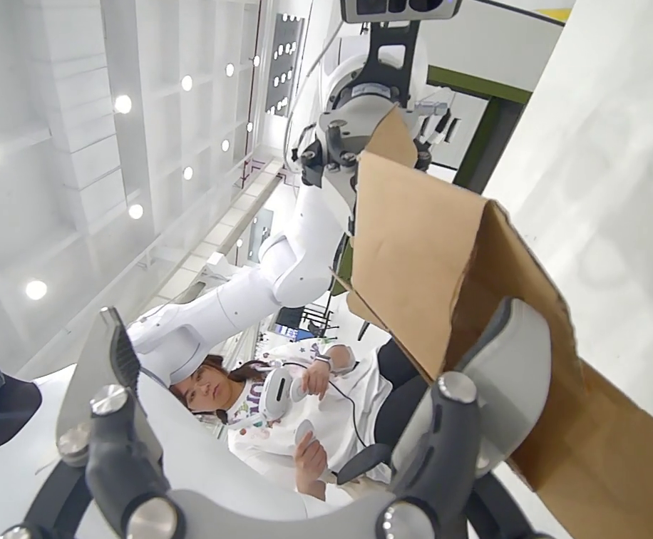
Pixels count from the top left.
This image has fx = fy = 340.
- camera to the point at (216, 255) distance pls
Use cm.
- Maybe 605 cm.
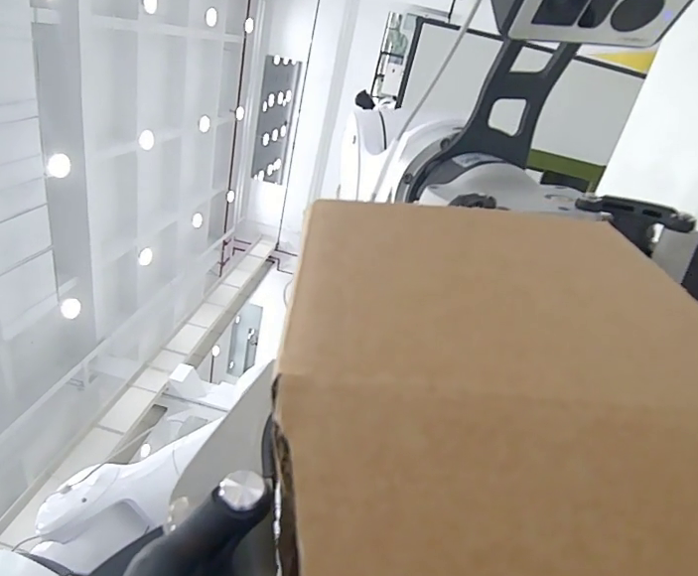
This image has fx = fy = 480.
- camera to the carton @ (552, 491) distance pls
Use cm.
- Maybe 5 cm.
